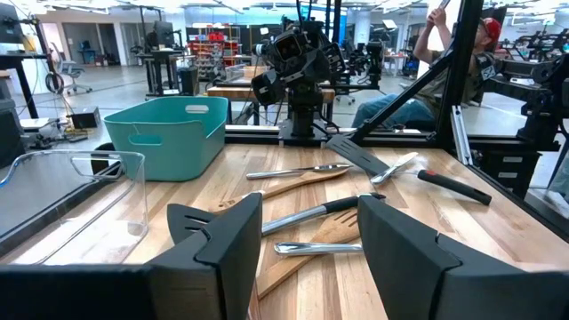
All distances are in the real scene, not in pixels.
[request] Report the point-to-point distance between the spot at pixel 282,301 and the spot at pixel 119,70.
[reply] 5.76 meters
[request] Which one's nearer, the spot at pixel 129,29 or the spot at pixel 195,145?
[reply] the spot at pixel 195,145
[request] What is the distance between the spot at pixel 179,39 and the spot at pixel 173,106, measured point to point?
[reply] 4.12 meters
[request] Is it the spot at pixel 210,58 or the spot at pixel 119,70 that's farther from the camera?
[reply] the spot at pixel 119,70
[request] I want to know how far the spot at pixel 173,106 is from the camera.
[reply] 0.74 meters
